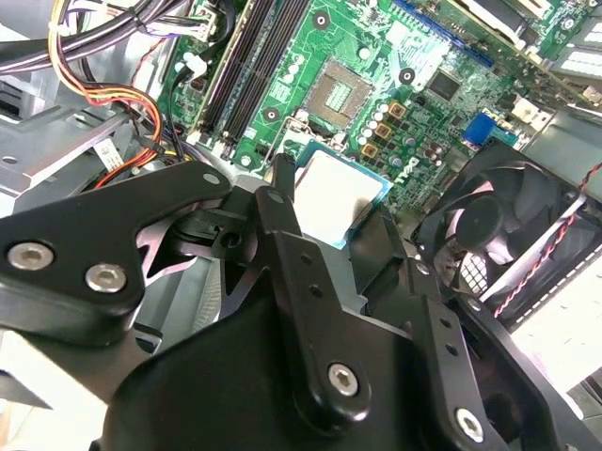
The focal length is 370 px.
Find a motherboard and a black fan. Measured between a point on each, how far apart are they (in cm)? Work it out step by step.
Motherboard: pixel (400, 85), depth ≈ 27.9 cm
Black fan: pixel (500, 206), depth ≈ 21.7 cm
Gap across the image ≈ 10.3 cm
Depth gap = 27.9 − 21.7 = 6.2 cm
Distance = √(gap across the image² + depth gap²) = √(10.3² + 6.2²) = 12.0 cm
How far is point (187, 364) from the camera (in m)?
0.06
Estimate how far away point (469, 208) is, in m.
0.24
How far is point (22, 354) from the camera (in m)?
0.06
